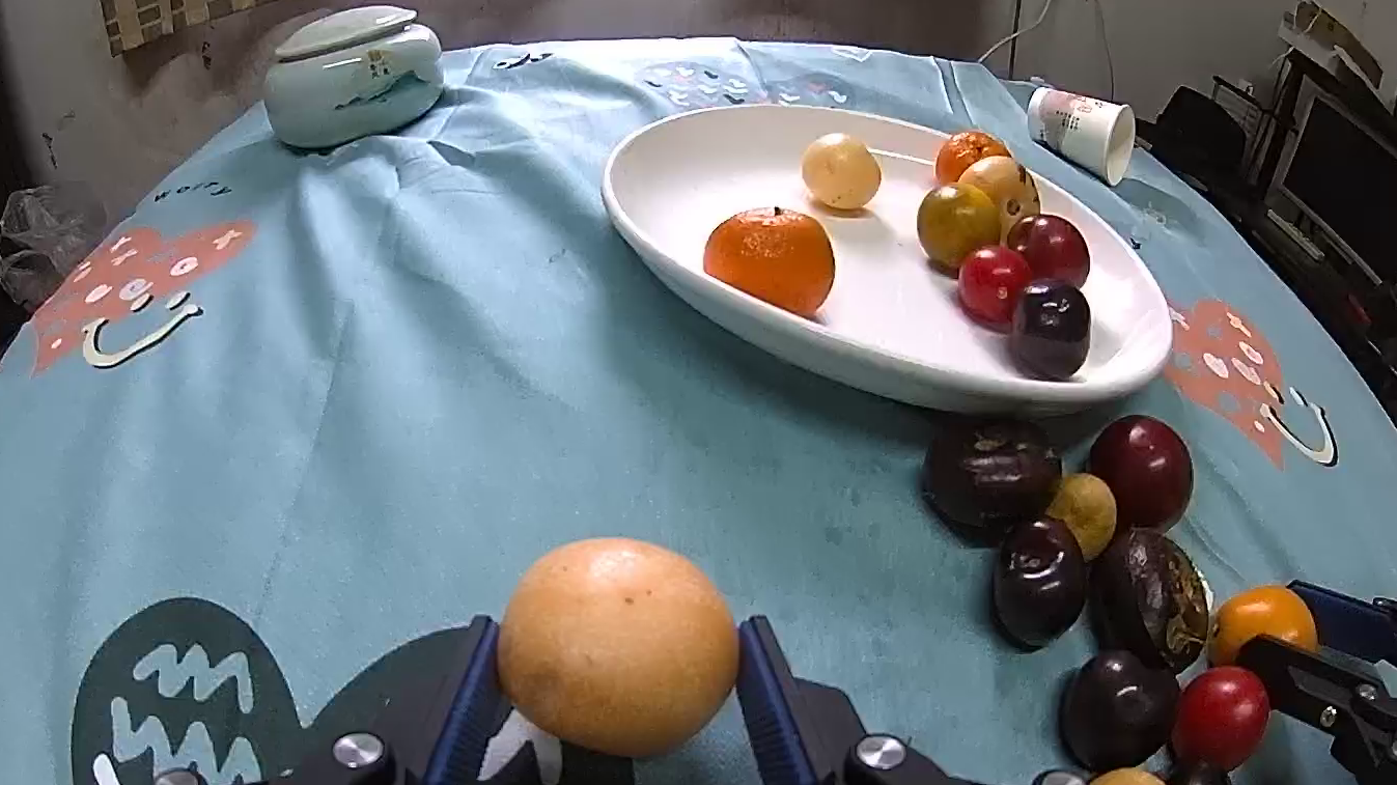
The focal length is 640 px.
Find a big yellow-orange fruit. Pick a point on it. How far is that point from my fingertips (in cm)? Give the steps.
Where the fingertips would meet: pixel (614, 632), depth ~ 13.1 cm
Big yellow-orange fruit: pixel (618, 647), depth ~ 10.3 cm
Ahead = object depth - fingertip depth = 10.3 - 13.1 = -2.8 cm
Right of the fingertips ~ 0.1 cm
Down from the fingertips ~ -0.5 cm
Distance = sqrt(ahead**2 + right**2 + down**2) = sqrt((-2.8)**2 + 0.1**2 + (-0.5)**2) = 2.8 cm
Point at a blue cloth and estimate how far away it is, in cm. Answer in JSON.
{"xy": [369, 391], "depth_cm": 20.3}
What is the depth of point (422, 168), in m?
0.319
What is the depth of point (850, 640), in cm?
14.5
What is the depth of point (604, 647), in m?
0.103
